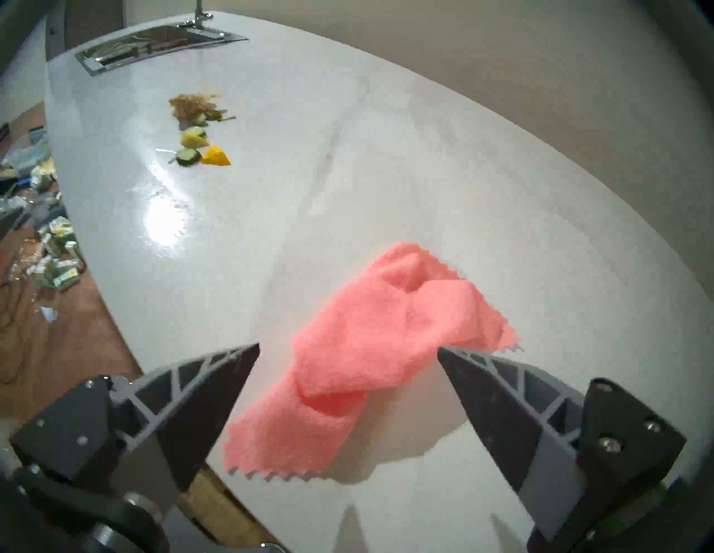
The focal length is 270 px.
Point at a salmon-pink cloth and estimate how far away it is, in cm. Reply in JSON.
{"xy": [380, 329], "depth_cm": 18.3}
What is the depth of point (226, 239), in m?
0.242
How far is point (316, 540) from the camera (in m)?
0.128
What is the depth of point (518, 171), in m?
0.457
